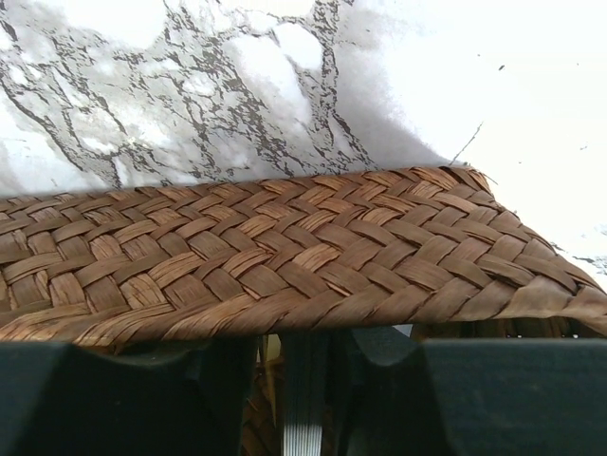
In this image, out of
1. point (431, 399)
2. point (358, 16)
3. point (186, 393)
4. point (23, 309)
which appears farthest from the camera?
point (358, 16)

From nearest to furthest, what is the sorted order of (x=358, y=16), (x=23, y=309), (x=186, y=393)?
(x=186, y=393), (x=23, y=309), (x=358, y=16)

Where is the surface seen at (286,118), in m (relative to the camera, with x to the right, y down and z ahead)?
(-0.007, -0.039, 0.128)

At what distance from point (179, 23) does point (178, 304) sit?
0.09 meters

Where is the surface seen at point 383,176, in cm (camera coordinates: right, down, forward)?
(2.8, -2.0, 13.5)

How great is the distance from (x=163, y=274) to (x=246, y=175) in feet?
0.17

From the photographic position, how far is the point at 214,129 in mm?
130

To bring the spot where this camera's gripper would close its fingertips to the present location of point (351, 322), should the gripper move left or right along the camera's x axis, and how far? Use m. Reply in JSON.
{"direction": "right", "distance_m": 0.017}

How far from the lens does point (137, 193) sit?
13.7 centimetres

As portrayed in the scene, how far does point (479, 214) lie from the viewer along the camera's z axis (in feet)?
0.38

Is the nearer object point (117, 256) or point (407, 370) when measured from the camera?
point (407, 370)

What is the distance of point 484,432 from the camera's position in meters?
0.03

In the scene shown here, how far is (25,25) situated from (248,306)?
0.11 m

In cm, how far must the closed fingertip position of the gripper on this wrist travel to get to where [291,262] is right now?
5.0

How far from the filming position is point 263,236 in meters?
0.11

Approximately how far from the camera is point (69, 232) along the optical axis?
120 mm

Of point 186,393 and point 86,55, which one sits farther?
point 86,55

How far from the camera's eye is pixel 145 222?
0.12 meters

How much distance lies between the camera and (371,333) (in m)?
0.08

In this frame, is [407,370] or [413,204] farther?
[413,204]

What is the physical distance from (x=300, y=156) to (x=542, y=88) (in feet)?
0.28

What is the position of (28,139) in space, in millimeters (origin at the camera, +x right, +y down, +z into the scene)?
(-99, -33, 131)

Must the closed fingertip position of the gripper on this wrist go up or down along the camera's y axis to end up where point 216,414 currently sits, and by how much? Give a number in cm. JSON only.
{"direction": "down", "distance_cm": 2.0}

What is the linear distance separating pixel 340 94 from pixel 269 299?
0.07m

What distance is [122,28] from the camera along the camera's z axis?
0.12 metres

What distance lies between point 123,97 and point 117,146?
0.059ft

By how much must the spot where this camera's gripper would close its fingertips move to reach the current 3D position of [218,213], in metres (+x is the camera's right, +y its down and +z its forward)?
(-0.023, -0.025, -0.025)
